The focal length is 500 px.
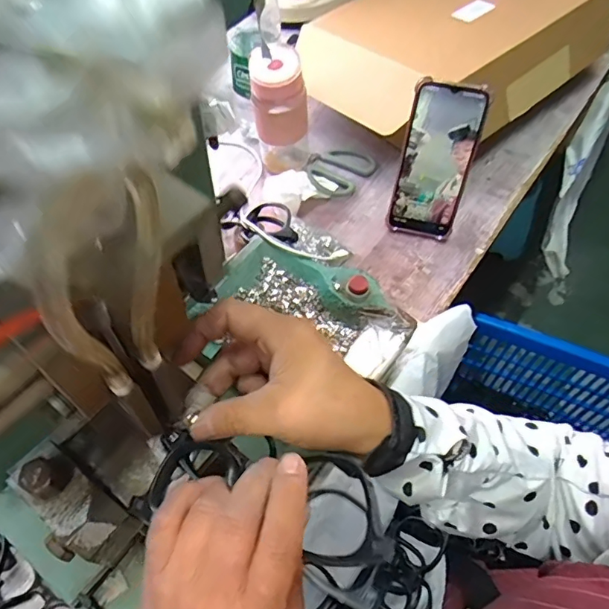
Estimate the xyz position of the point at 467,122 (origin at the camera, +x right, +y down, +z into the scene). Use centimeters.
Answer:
(17.5, -19.4, 55.6)

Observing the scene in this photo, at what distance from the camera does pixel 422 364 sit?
0.522 m

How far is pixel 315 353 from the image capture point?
26.5 centimetres

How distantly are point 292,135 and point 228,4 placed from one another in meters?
0.355

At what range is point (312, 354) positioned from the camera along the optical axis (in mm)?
264

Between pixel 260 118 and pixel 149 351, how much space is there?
0.471m

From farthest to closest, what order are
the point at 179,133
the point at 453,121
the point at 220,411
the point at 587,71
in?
the point at 587,71 → the point at 453,121 → the point at 220,411 → the point at 179,133

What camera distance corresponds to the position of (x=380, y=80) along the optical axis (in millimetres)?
705

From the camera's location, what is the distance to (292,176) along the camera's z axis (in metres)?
0.643

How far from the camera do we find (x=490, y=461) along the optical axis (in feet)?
1.009

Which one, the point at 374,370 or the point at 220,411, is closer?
the point at 220,411

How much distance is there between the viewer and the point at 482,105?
21.53 inches

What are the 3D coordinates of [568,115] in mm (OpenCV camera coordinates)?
(391, -277, 772)

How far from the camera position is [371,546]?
0.202 m

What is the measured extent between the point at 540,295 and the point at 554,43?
884 mm

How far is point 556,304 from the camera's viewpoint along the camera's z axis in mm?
1536

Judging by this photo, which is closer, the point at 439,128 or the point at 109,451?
the point at 109,451

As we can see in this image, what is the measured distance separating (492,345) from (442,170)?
541 millimetres

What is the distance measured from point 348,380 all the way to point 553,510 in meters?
0.181

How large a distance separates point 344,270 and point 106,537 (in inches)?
12.85

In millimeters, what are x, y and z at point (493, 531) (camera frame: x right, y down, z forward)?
(128, 154, 330)

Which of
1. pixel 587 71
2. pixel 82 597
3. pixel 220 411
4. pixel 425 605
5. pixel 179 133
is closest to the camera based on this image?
pixel 179 133
